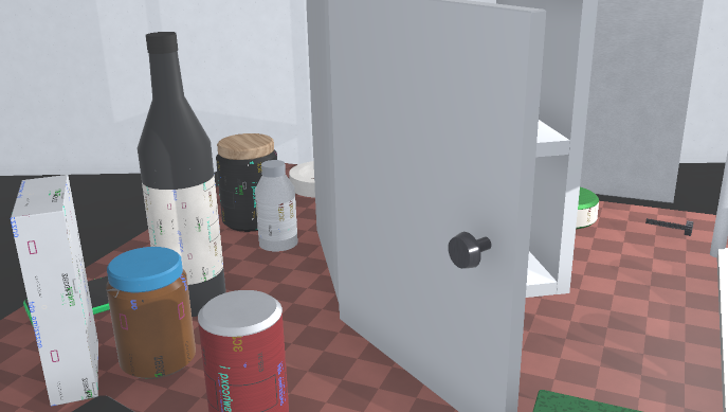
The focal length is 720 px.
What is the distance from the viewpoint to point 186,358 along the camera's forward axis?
2.278ft

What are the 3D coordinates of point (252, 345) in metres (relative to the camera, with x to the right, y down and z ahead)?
(-0.084, 0.105, 0.544)

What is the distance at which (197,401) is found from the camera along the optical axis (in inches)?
25.72

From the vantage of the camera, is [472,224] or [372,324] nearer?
[472,224]

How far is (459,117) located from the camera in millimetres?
541

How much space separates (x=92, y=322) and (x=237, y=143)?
13.55 inches

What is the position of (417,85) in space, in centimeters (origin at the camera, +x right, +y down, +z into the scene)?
(4.2, -9.5, 57.3)

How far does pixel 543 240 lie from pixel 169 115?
44.2 cm

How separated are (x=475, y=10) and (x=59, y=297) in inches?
16.38

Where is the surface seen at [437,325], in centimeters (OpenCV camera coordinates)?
(6.3, 10.3, 62.9)

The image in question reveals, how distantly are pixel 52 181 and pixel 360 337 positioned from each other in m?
0.34

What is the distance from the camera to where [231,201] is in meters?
0.98

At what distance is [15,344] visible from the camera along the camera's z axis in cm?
74.3

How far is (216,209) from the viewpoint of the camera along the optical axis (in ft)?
2.56

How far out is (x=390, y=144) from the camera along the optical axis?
0.62 meters

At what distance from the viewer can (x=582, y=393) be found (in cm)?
65.9

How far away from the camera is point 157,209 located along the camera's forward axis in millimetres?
743

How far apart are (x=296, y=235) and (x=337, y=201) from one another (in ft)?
0.80

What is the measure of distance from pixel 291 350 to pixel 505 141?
13.29 inches
